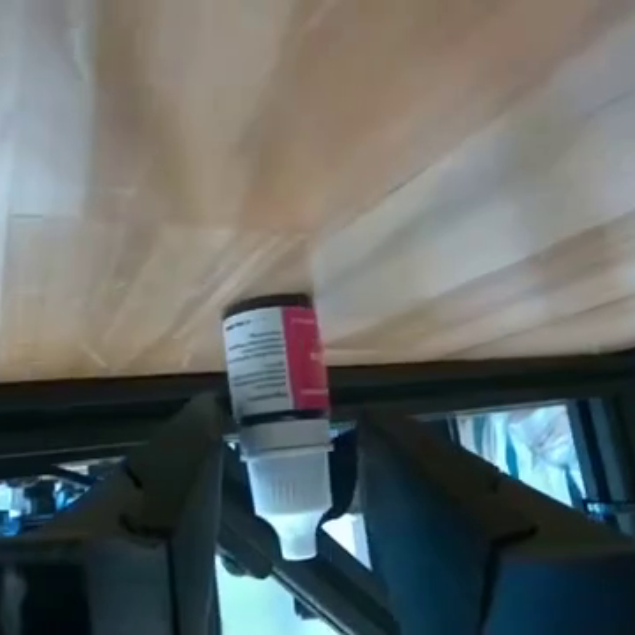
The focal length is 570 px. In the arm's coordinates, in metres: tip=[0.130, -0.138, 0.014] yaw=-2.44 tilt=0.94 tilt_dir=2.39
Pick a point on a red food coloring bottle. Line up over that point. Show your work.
Red food coloring bottle: at (276, 369)
Spot straight below the gripper: (297, 423)
Offset right in the picture ≈ -0.002 m
Offset up in the picture ≈ 0.007 m
Picture right, in the arm's axes = (cos(yaw), sin(yaw)) = (cos(-2.44), sin(-2.44)) = (-0.764, -0.645)
Picture up, in the arm's axes = (-sin(yaw), cos(yaw)) = (0.645, -0.764)
Move = offset right × picture right + offset up × picture up = -0.002 × (-0.764, -0.645) + 0.007 × (0.645, -0.764) = (0.006, -0.004) m
Target = tip + move = (0.130, -0.138) + (0.006, -0.004) = (0.136, -0.142) m
Distance to move = √(0.006² + (-0.004)²) = 0.007 m
Lined up before the move (within 0.02 m)? 0.007 < 0.02, so yes
